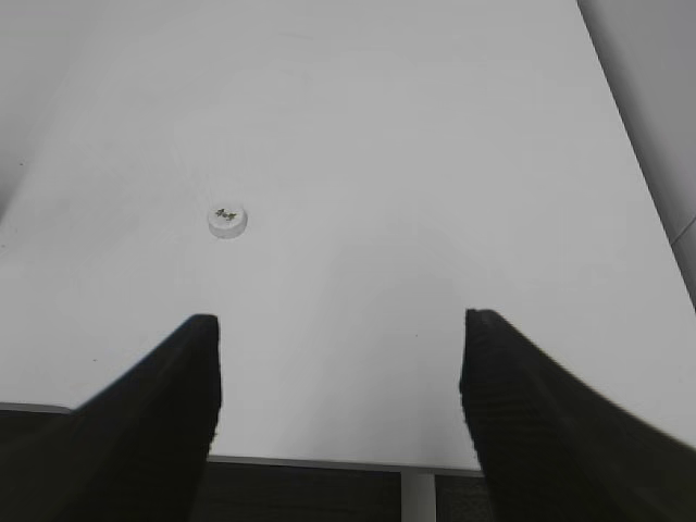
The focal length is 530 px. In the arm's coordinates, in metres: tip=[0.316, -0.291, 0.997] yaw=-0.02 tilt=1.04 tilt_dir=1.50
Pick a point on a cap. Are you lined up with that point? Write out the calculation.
Cap: at (226, 220)
Spot straight below the gripper: (308, 517)
Gap right in the picture: about -0.069 m
Gap up in the picture: about 0.210 m
Picture right, in the arm's axes = (cos(yaw), sin(yaw)) = (cos(-0.02), sin(-0.02)) = (1.000, -0.020)
Picture up, in the arm's axes = (-sin(yaw), cos(yaw)) = (0.020, 1.000)
Move = gap right * picture right + gap up * picture up = -0.069 * (1.000, -0.020) + 0.210 * (0.020, 1.000) = (-0.065, 0.211) m
Goal = tip + move = (0.316, -0.291) + (-0.065, 0.211) = (0.251, -0.080) m
Length of the move = sqrt((-0.065)^2 + 0.211^2) = 0.221 m
Lined up (within 0.02 m)? 0.221 >= 0.02, so no
